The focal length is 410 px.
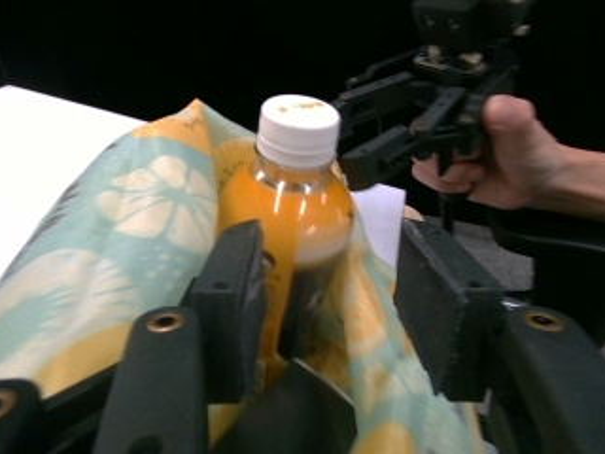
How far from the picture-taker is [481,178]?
0.30 meters

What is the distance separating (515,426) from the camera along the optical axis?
70mm

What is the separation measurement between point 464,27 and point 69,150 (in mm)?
375

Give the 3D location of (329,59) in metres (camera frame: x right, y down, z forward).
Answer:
(0.070, -0.434, 1.063)

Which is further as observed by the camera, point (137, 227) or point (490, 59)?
point (490, 59)

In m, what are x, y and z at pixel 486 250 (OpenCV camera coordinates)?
(0.688, 0.088, 1.548)

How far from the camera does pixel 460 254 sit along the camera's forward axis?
88 millimetres

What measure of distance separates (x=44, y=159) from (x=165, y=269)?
365mm

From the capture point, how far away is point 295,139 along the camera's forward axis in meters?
0.15

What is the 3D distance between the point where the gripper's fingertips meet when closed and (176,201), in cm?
5.6

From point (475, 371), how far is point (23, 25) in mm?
1540

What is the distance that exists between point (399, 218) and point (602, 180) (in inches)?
6.59

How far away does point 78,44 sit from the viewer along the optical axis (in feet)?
3.98

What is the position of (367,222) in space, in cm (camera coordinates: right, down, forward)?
(6.3, -0.5, 40.1)

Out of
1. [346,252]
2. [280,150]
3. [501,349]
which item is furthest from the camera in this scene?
[346,252]

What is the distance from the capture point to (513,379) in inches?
2.77

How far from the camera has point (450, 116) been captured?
23.4cm

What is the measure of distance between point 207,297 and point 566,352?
2.18 inches

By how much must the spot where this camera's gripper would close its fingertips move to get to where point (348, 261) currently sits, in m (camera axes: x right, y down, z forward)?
(0.014, 0.008, 0.072)

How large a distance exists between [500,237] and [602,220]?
7.8 cm

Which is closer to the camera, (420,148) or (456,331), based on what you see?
(456,331)

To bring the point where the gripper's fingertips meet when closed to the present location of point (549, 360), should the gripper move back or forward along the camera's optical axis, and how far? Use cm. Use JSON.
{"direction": "back", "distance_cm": 5.3}

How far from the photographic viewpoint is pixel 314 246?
16.3 centimetres

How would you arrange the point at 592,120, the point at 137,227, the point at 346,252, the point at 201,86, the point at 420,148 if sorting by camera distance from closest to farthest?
1. the point at 137,227
2. the point at 346,252
3. the point at 420,148
4. the point at 592,120
5. the point at 201,86

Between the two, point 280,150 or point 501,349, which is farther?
point 280,150

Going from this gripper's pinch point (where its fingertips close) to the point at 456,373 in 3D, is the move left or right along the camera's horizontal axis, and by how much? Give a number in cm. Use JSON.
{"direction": "right", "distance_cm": 2.3}

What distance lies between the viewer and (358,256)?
0.623 feet
